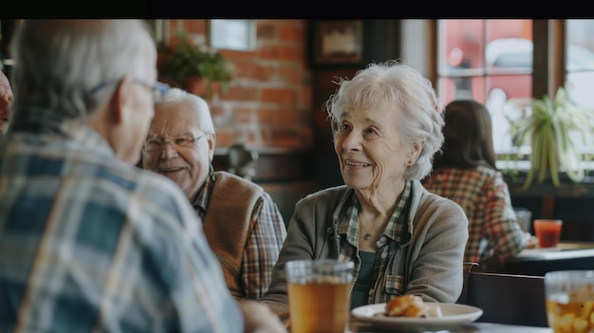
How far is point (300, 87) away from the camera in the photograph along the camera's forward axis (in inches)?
221

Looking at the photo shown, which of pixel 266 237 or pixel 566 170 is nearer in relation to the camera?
pixel 266 237

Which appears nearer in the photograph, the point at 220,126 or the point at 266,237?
the point at 266,237

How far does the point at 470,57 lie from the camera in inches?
206

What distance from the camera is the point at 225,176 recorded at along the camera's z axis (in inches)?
95.3

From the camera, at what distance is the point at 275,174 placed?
212 inches

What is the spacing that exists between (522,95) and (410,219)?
10.7 feet

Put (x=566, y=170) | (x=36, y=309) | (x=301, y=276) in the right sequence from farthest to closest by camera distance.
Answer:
(x=566, y=170) > (x=301, y=276) > (x=36, y=309)

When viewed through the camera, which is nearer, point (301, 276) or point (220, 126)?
point (301, 276)

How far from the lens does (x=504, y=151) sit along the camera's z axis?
502 cm

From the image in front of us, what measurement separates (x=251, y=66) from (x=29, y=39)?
164 inches

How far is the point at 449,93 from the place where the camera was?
5.31 meters

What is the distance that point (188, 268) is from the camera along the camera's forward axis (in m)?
1.01

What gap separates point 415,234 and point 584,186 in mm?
2942

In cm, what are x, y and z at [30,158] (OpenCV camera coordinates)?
(-30, -1, 104)

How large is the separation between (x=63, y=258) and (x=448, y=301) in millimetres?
1031

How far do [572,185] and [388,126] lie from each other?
2.86 meters

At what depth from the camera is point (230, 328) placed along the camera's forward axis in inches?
41.8

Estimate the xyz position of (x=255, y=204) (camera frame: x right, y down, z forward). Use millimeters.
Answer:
(-104, 96, 2289)

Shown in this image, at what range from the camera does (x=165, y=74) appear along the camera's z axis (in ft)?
15.9

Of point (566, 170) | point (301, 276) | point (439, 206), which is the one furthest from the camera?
point (566, 170)

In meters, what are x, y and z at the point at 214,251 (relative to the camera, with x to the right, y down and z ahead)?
(-0.21, 0.22, 2.28)

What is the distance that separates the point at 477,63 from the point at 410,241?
3436 millimetres
